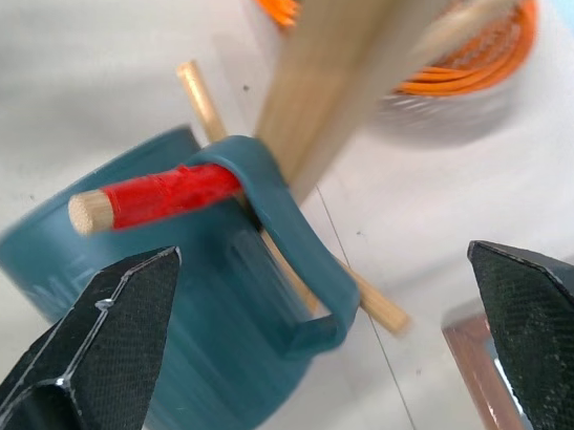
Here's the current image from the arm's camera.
Q1. closer one? pixel (195, 389) / pixel (115, 280)
A1. pixel (115, 280)

Q2. what depth is pixel (150, 285) at
Measure in metres.
A2. 0.084m

Q3. Tell me how far into the scene pixel (566, 335) sits, measured from the camera. Measure in metres.
A3. 0.068m

